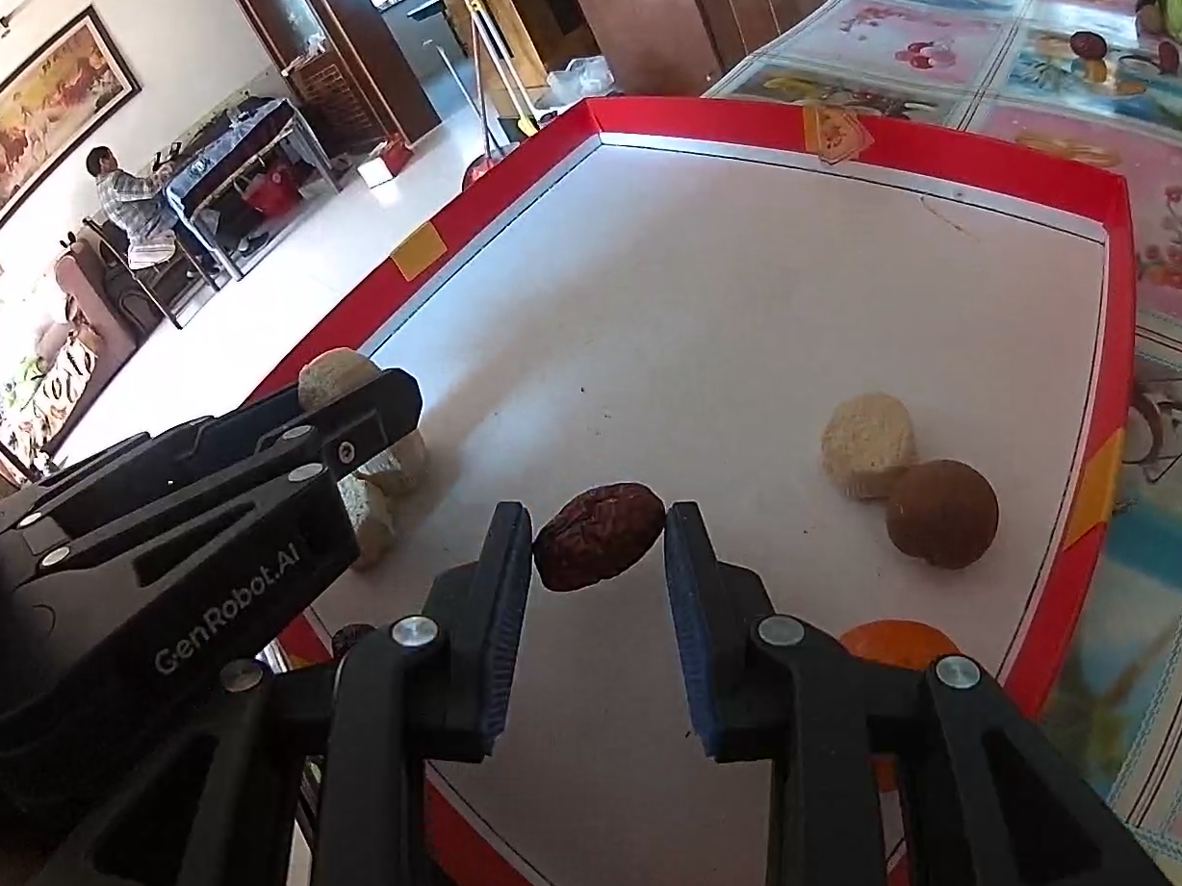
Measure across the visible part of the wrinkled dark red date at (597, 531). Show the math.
True span ~ 2.0 cm
Edges: (583, 491), (615, 577)
Span in the image = sqrt((615 - 583)**2 + (577 - 491)**2) = 92 px
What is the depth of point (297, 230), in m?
3.161
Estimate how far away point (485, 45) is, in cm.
193.9
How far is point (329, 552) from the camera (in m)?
0.092
